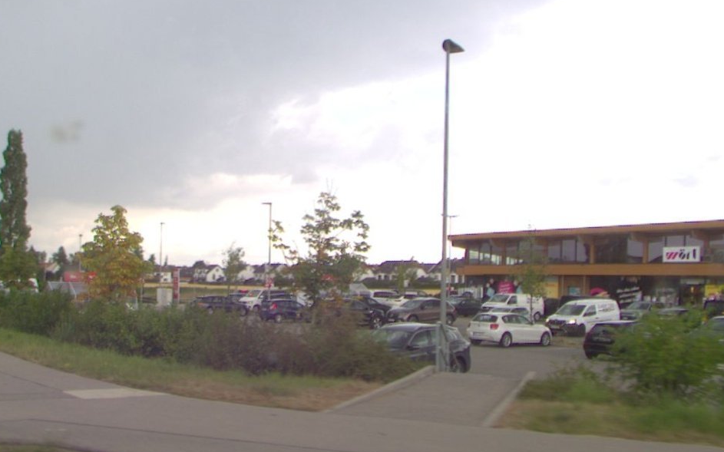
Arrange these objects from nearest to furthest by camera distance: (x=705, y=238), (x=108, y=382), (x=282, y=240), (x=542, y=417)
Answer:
(x=542, y=417) → (x=108, y=382) → (x=282, y=240) → (x=705, y=238)

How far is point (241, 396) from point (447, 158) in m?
10.9

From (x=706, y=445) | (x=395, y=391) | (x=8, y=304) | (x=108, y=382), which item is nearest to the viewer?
(x=706, y=445)

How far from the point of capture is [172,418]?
25.1ft

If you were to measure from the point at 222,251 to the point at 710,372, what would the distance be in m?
50.3

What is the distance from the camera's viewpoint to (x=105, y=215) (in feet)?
89.8

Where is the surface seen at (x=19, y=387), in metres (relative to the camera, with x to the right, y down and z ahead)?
(-4.64, 2.09, 9.60)

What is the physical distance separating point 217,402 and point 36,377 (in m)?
3.49

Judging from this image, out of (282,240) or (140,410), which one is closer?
(140,410)

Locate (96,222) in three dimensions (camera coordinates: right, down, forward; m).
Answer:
(-9.90, -0.16, 27.13)

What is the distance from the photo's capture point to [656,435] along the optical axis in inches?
310

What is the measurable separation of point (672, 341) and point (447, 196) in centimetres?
731

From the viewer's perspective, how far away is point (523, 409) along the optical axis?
932cm

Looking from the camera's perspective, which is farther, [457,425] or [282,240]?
[282,240]

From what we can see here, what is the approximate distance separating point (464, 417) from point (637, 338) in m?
5.94

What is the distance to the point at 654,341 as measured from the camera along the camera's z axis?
13.2 m

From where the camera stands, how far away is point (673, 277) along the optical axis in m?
76.0

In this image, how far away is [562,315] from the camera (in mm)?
41835

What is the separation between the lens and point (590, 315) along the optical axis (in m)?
41.5

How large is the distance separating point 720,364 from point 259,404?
6357 millimetres

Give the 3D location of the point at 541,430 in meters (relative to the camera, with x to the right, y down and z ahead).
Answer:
(1.81, 2.02, 7.95)

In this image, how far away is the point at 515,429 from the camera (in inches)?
320

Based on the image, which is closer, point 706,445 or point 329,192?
point 706,445
